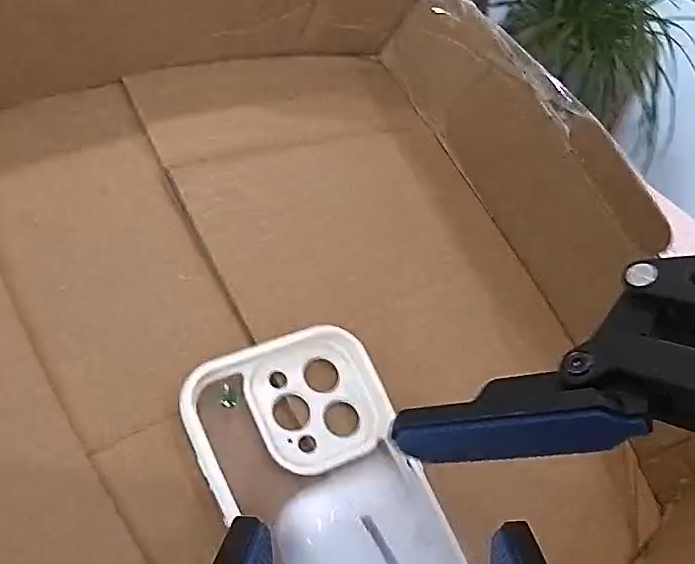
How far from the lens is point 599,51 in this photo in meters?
1.332

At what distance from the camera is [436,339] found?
0.838 ft

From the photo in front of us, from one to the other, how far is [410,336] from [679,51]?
5.866 feet

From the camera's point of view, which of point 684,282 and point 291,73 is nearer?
point 684,282

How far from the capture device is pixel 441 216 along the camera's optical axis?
11.58 inches

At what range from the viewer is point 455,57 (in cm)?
30.8

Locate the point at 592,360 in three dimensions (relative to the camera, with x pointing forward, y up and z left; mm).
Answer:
(107, -14, -45)

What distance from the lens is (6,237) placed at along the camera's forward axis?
0.203 m

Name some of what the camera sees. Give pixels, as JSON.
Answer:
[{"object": "white phone case", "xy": [307, 415]}]

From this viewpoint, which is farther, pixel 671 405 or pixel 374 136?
pixel 374 136

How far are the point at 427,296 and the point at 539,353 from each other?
0.061m

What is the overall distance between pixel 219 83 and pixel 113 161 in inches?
2.76

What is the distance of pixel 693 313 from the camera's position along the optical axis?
10.4 centimetres

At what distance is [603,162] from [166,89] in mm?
200

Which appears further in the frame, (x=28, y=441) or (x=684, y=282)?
(x=28, y=441)

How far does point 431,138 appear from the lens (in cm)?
32.1

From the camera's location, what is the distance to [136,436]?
0.613 feet

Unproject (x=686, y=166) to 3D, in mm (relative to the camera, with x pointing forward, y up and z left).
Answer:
(1721, 398, -1055)
